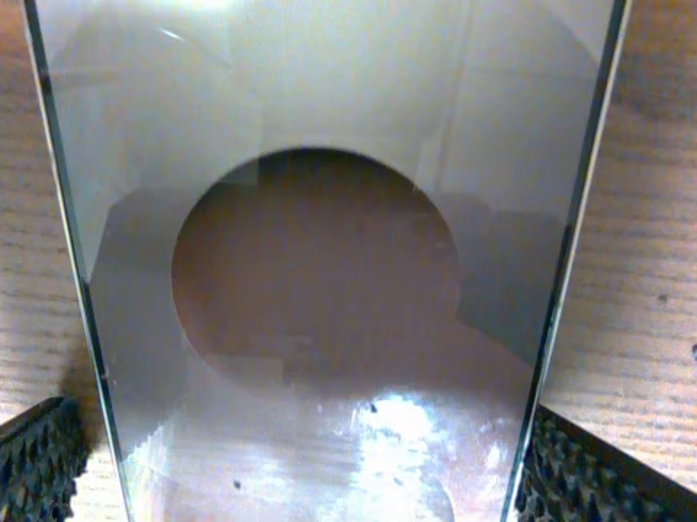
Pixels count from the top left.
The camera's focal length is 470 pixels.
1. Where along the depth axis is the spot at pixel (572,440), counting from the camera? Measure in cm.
~7.9 centimetres
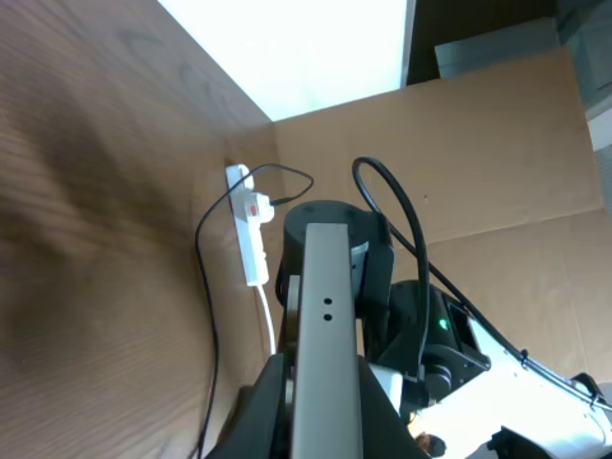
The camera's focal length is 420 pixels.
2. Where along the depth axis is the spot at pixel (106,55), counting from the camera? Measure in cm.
~44.0 centimetres
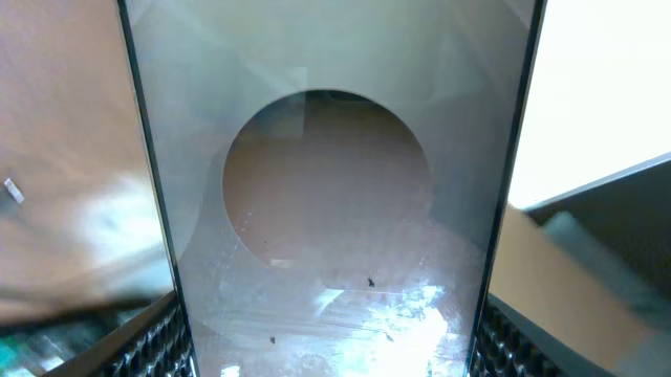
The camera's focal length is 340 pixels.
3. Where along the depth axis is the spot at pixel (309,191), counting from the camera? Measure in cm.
~7.7 centimetres
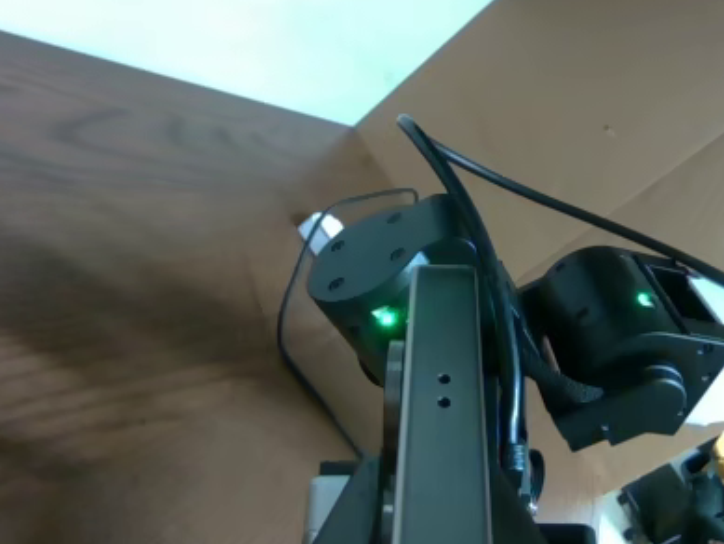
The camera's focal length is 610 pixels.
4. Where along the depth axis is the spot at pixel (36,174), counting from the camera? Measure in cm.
~46.8 centimetres
